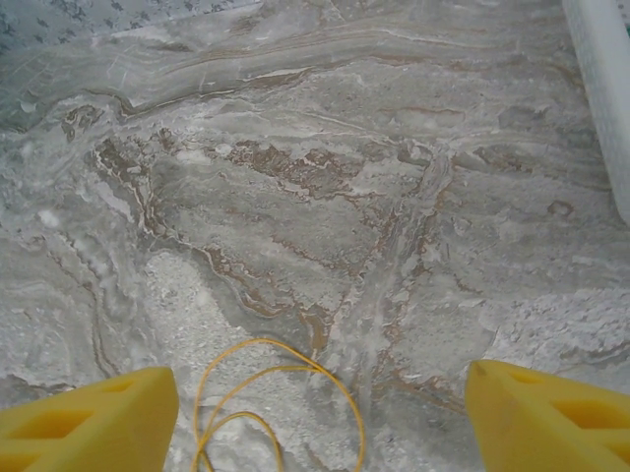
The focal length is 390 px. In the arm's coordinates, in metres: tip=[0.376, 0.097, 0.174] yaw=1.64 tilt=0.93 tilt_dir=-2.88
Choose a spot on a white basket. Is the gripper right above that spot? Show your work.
White basket: pixel (598, 27)
Going straight down, the gripper lands at: (388, 408)
Gap right in the image ≈ 0.122 m
Gap up in the image ≈ 0.151 m
Image right, in the arm's axes = (cos(yaw), sin(yaw)) = (cos(1.64), sin(1.64)) = (-0.069, 0.998)
Image up, in the arm's axes = (-sin(yaw), cos(yaw)) = (-0.998, -0.069)
Move = gap right * image right + gap up * image up = 0.122 * (-0.069, 0.998) + 0.151 * (-0.998, -0.069) = (-0.159, 0.111) m
Target = tip + move = (0.376, 0.097) + (-0.159, 0.111) = (0.217, 0.208) m
Length of the move = sqrt((-0.159)^2 + 0.111^2) = 0.194 m
Lined up (within 0.02 m)? 0.194 >= 0.02, so no
